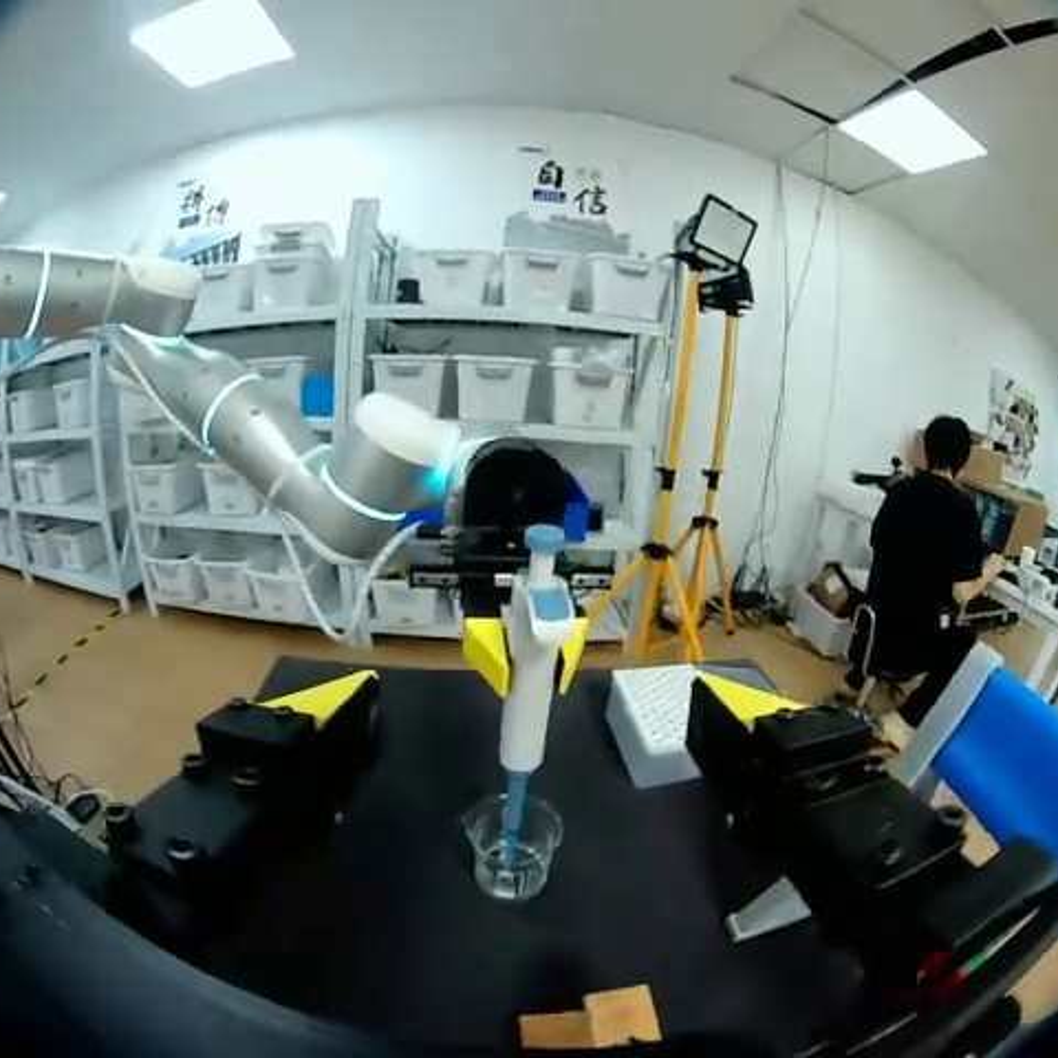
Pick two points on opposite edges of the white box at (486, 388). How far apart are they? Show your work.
Real size ≈ 24.2 cm
Edges: (459, 386), (528, 391)
Size in the image = sqrt((528 - 459)^2 + (391 - 386)^2) = 69 px
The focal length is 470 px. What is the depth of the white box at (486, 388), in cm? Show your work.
Distance = focal length * real size / size in the image = 470 * 24.2 / 69 = 164.8 cm
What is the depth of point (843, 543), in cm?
231.8
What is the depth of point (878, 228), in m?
1.94
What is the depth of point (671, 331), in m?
1.55
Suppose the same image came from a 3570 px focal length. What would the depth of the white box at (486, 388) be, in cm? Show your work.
Distance = focal length * real size / size in the image = 3570 * 24.2 / 69 = 1252.1 cm
